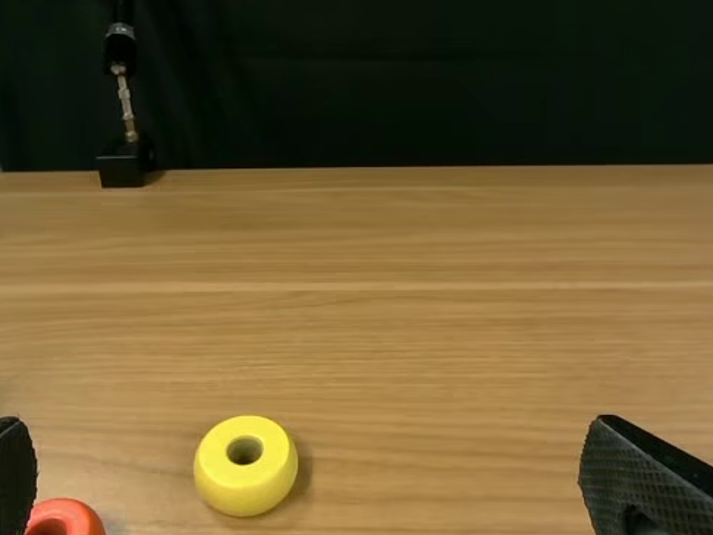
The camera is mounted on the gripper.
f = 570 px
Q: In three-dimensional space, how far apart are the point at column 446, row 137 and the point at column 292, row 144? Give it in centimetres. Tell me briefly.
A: Just about 19.5 cm.
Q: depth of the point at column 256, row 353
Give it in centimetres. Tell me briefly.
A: 35.8 cm.
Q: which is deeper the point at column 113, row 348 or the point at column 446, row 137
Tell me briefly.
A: The point at column 446, row 137 is further.
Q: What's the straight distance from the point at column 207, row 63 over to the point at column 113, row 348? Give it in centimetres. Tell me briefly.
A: Straight line: 44.0 cm.
